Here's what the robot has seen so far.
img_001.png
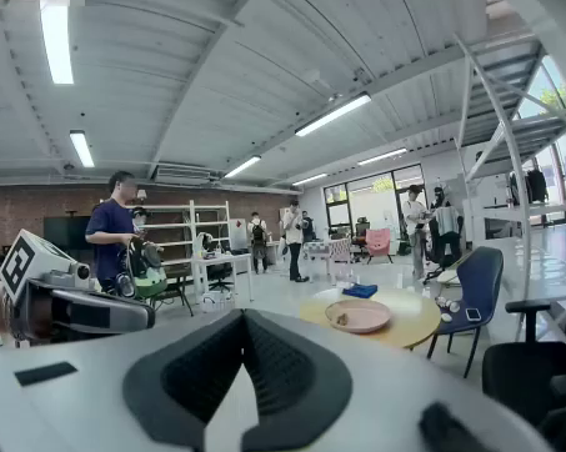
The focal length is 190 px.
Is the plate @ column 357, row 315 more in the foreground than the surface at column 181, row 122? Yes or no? yes
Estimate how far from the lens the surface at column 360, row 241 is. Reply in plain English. The z-distance from the camera to the surface at column 360, row 241 is 5.40 metres.
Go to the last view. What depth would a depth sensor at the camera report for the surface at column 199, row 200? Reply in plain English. From where the picture was taken, the surface at column 199, row 200 is about 4.44 metres away.
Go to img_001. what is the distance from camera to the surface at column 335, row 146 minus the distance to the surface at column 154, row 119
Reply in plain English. The depth offset of the surface at column 335, row 146 relative to the surface at column 154, row 119 is 2.10 metres.
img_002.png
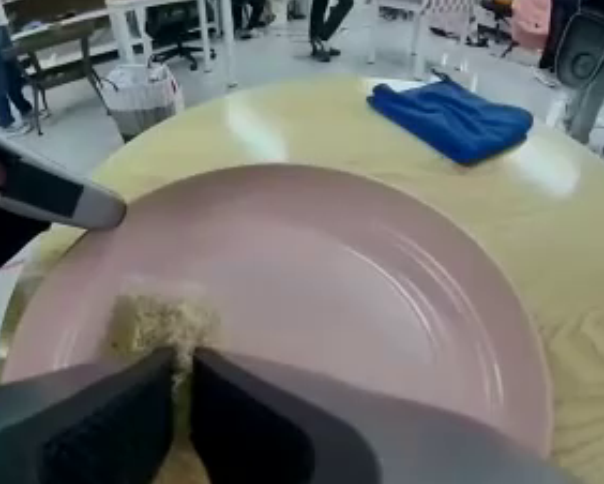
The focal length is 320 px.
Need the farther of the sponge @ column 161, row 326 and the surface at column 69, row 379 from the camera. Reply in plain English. Comparing the sponge @ column 161, row 326 with the surface at column 69, row 379, the object at greater depth is the sponge @ column 161, row 326.
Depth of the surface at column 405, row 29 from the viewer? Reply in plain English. The surface at column 405, row 29 appears at a camera distance of 3.70 metres.
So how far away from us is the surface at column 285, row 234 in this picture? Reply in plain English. In this image, the depth of the surface at column 285, row 234 is roughly 0.22 metres.
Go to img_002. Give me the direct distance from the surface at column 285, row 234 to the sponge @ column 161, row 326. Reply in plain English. From the surface at column 285, row 234 to the sponge @ column 161, row 326 it is 0.12 metres.
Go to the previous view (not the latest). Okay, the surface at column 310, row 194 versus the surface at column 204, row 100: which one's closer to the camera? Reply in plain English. Between the surface at column 310, row 194 and the surface at column 204, row 100, the one that comes first in depth is the surface at column 204, row 100.
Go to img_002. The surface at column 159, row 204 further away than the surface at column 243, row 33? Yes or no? no
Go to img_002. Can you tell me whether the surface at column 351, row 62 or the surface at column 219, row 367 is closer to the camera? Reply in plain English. Looking at the surface at column 351, row 62 and the surface at column 219, row 367, what sits nearer the lens is the surface at column 219, row 367.
